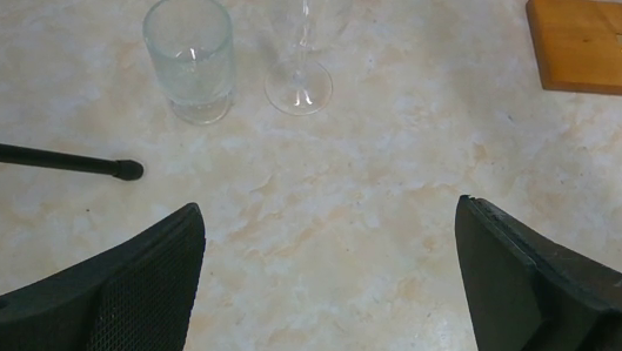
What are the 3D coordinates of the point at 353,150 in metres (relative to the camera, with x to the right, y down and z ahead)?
(0.042, -0.024, 0.492)

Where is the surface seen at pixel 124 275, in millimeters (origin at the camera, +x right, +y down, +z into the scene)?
(-33, 18, 93)

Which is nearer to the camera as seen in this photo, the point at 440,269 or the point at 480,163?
the point at 440,269

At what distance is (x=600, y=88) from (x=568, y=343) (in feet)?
1.782

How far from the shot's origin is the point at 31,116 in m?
0.477

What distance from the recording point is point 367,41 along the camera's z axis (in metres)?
0.543

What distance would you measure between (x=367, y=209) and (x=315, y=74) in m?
0.152

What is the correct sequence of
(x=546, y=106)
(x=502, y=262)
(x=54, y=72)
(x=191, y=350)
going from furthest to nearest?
(x=546, y=106) > (x=54, y=72) > (x=191, y=350) > (x=502, y=262)

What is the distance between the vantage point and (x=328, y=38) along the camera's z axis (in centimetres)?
40.1

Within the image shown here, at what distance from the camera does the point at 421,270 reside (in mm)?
452

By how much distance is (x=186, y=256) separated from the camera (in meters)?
0.130

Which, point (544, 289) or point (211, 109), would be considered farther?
point (211, 109)

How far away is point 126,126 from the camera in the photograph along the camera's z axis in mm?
482

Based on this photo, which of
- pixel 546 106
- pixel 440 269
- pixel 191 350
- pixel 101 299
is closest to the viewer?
pixel 101 299

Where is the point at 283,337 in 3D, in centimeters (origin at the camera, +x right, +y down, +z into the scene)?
(-2.1, 13.1, 42.2)

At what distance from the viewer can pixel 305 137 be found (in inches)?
19.41

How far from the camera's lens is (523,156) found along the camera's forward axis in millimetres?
505

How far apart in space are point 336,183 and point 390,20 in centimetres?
20.9

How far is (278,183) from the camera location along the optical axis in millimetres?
473

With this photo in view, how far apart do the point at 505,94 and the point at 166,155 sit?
0.353m

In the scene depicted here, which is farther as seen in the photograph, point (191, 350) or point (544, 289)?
point (191, 350)

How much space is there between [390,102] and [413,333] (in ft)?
0.738

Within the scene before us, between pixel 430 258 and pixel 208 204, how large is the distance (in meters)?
0.204
